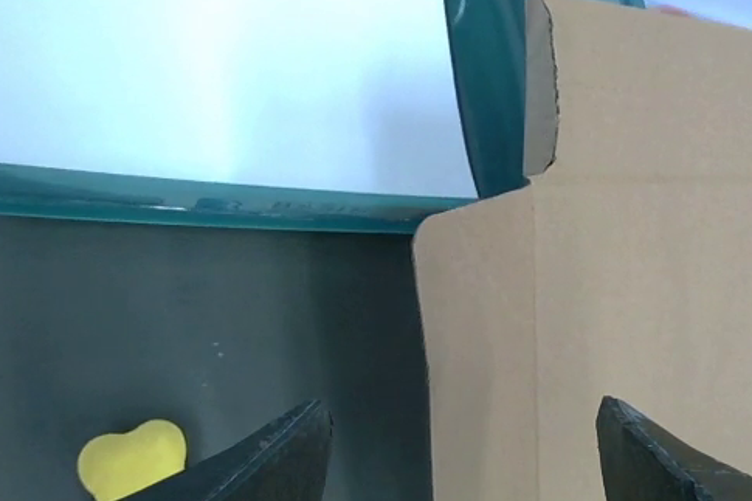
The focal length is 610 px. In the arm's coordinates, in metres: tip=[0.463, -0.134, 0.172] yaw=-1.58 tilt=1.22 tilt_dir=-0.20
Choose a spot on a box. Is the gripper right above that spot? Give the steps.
Box: at (720, 258)
Going straight down, the gripper lands at: (315, 467)
Offset right in the picture ≈ 0.137 m
Offset up in the picture ≈ 0.083 m
Picture right, in the arm's axes = (cos(yaw), sin(yaw)) = (cos(-1.58), sin(-1.58)) = (-0.009, -1.000)
Picture up, in the arm's axes = (-sin(yaw), cos(yaw)) = (1.000, -0.009)
Move = offset right × picture right + offset up × picture up = 0.137 × (-0.009, -1.000) + 0.083 × (1.000, -0.009) = (0.082, -0.138) m
Target = tip + move = (0.463, -0.134) + (0.082, -0.138) = (0.545, -0.272) m
Distance to move = √(0.082² + (-0.138)²) = 0.161 m
Lined up (within 0.02 m)? 0.161 ≥ 0.02, so no
